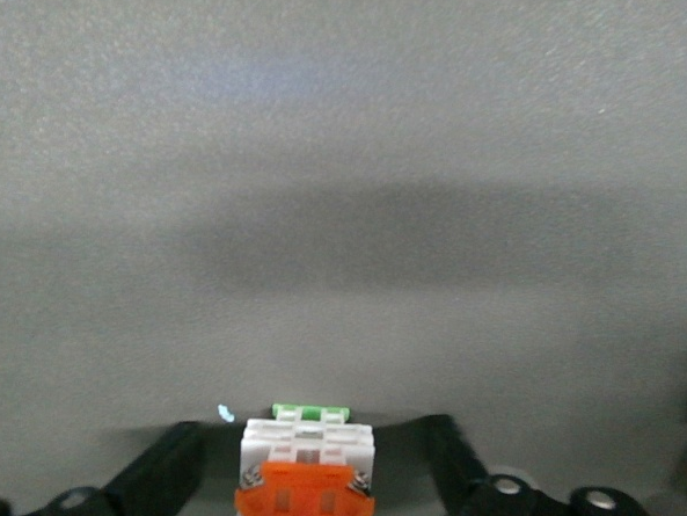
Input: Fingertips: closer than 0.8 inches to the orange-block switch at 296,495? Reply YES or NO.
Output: NO.
